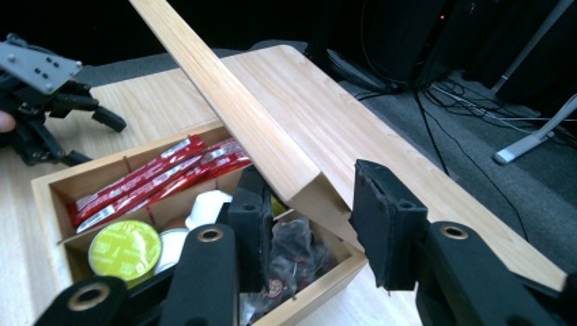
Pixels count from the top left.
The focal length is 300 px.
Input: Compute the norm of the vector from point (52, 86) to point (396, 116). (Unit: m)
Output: 1.556 m
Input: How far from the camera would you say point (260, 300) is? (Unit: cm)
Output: 25.2 cm
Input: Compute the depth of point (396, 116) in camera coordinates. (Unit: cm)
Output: 160.4 cm
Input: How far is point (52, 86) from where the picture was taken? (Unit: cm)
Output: 29.9 cm
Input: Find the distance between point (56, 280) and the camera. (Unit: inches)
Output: 8.8 in
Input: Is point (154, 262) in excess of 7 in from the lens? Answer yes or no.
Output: yes
